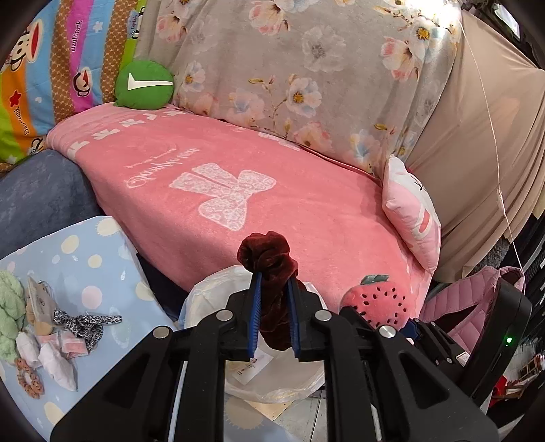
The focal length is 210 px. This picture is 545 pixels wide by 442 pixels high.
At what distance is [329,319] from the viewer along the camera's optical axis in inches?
2.95

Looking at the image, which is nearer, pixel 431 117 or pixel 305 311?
pixel 305 311

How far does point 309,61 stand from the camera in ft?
2.14

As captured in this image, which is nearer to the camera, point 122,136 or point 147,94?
point 122,136

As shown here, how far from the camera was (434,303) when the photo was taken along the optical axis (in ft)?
2.14

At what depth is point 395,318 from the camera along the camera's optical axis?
14.6cm

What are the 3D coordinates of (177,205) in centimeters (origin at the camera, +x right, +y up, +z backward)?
(-20.4, 3.2, -41.4)

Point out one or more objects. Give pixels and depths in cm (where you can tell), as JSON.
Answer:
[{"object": "blue polka-dot cloth", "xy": [99, 272], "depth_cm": 27.7}, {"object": "leopard-print tie", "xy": [85, 323]}, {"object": "dark-red velvet scrunchie", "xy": [269, 269], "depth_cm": 11.7}]

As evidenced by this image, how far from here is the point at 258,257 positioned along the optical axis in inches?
4.81

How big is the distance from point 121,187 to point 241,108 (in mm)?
685

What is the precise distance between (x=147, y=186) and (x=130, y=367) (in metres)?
0.47

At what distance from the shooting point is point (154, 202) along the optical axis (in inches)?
15.96

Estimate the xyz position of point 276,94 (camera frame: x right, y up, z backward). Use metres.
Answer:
(0.013, 0.546, -0.789)

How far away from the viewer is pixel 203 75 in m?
0.80

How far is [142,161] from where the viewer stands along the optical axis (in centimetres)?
49.4

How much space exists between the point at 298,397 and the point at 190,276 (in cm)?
35.9

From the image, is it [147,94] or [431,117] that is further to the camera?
[147,94]

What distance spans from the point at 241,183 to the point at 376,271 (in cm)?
41.6
